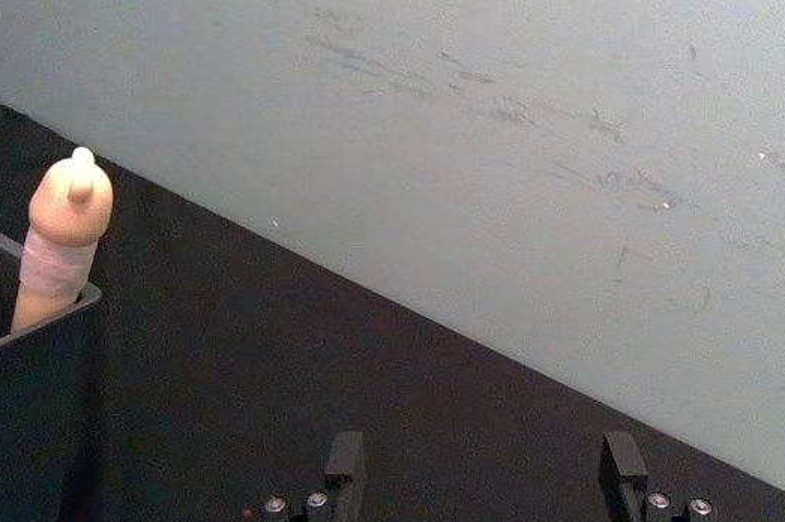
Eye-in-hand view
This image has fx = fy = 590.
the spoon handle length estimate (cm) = 4.6
